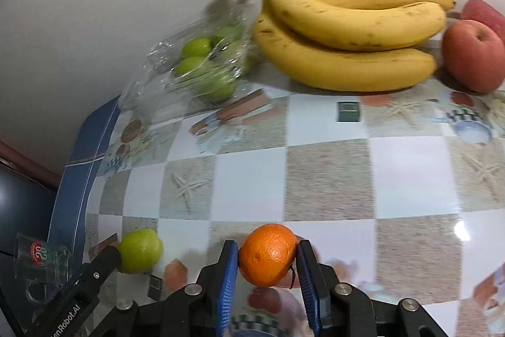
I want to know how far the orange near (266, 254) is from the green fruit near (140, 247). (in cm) About 13 cm.
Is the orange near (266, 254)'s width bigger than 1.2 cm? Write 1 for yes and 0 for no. 1
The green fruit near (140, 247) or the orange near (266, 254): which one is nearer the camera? The orange.
